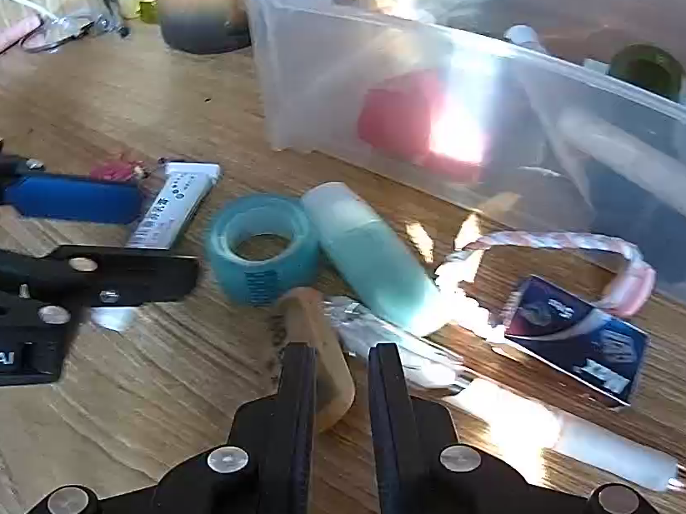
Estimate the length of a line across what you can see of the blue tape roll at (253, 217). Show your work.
True span: about 3.8 cm
Opposite edges: (213, 270), (311, 224)
Span in the image = sqrt((311 - 213)^2 + (270 - 224)^2) = 108 px
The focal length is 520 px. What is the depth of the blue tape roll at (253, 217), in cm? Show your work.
Depth = focal length * true span / span in the image = 520 * 3.8 / 108 = 18.3 cm
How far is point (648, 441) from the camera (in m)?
0.126
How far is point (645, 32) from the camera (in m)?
0.232
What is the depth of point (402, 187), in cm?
21.4
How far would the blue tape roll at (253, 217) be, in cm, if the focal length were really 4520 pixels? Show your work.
Depth = focal length * true span / span in the image = 4520 * 3.8 / 108 = 159.0 cm
